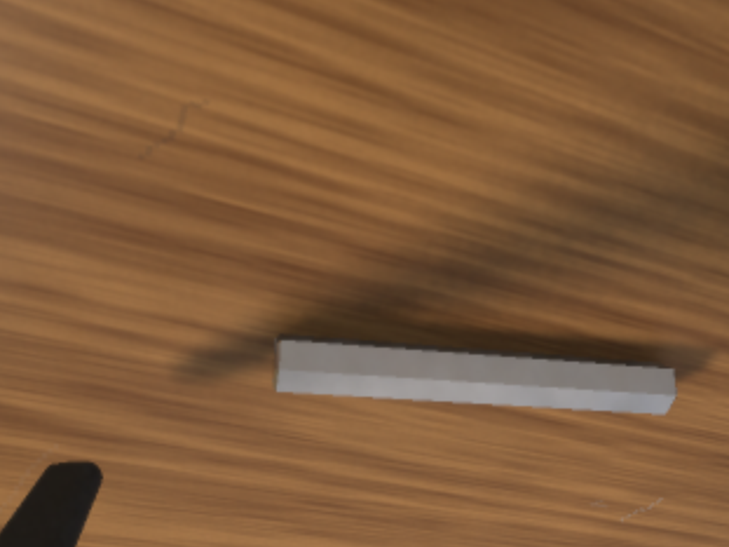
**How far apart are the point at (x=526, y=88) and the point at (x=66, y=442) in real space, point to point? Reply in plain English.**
It comes to 3.2 inches.

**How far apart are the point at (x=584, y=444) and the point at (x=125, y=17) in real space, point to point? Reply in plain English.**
It comes to 3.6 inches.

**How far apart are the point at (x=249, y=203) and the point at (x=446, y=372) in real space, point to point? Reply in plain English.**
It comes to 1.3 inches.

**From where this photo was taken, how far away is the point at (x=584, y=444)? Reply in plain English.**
Close to 4.9 inches.

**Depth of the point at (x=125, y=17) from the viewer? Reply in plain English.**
The camera is 3.2 inches from the point at (x=125, y=17).

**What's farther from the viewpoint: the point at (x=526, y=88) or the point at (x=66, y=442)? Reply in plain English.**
the point at (x=66, y=442)

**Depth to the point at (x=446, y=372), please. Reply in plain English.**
The camera is 4.1 inches from the point at (x=446, y=372).

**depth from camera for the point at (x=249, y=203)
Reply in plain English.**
Looks like 3.7 inches.

